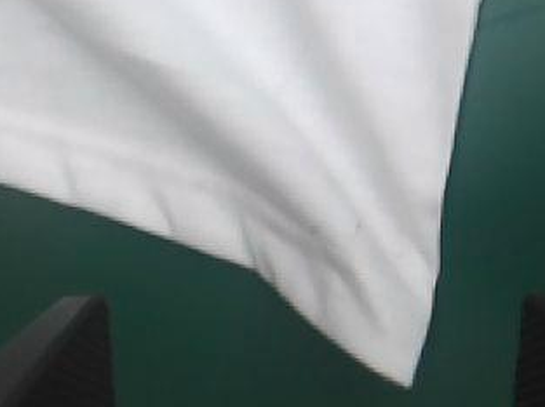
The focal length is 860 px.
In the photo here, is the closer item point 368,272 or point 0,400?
point 0,400

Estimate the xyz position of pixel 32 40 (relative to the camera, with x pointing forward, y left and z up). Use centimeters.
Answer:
(25.1, 7.0, 4.8)

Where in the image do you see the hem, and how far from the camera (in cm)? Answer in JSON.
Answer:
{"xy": [93, 164], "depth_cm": 25.1}

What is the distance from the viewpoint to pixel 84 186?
25.3 cm

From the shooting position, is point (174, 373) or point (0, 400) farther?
point (174, 373)

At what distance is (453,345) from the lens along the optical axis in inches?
8.89

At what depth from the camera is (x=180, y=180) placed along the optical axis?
0.794 feet

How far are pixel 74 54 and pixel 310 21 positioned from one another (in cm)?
7.3

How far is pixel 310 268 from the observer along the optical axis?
229 mm

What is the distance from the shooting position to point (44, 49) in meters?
0.250

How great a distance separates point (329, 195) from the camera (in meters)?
0.222

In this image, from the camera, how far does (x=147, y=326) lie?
254 mm

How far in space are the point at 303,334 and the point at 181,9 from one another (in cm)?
9.5

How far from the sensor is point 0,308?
0.269 metres

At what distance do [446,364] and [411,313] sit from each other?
0.059ft

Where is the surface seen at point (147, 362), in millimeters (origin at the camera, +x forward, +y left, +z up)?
(255, 36, -46)

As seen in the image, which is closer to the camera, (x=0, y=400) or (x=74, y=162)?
(x=0, y=400)
